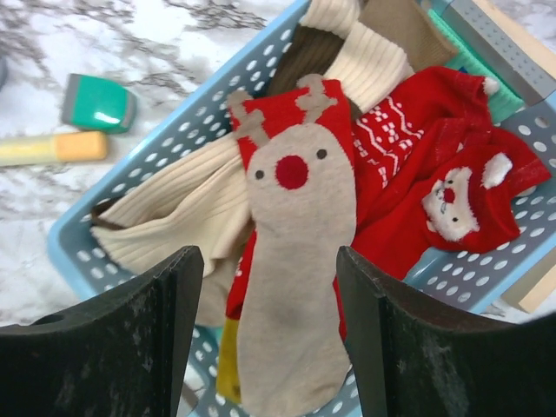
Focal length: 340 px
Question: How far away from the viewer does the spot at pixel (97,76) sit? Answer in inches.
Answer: About 11.9 inches.

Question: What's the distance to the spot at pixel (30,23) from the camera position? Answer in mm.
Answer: About 307 millimetres.

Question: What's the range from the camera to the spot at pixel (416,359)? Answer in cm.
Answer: About 6.1 centimetres.

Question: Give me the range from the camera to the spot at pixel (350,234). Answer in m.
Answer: About 0.194 metres.

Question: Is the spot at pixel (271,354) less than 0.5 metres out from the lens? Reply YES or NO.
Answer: YES.

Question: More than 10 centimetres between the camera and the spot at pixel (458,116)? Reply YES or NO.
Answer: YES.

